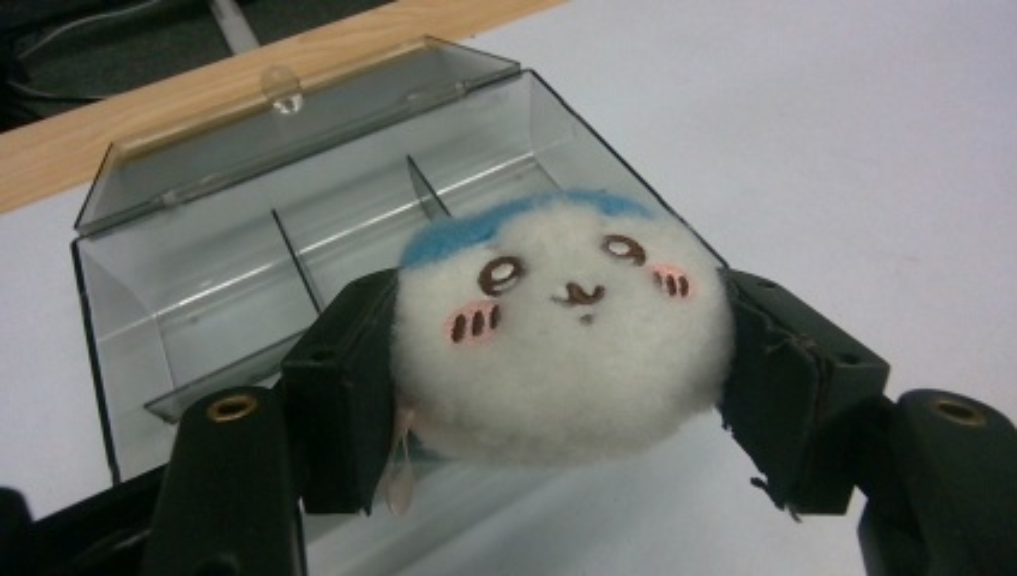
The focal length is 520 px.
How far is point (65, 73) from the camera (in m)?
1.360
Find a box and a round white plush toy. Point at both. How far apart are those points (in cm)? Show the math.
Box: pixel (267, 200), depth ≈ 20.7 cm
Round white plush toy: pixel (562, 339), depth ≈ 6.9 cm
Offset across the image ≈ 11.2 cm
Depth offset = 20.7 - 6.9 = 13.8 cm
Total distance = sqrt(offset across the image^2 + depth offset^2) = sqrt(11.2^2 + 13.8^2) = 17.8 cm
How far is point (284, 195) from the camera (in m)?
0.210
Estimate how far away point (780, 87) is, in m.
0.285
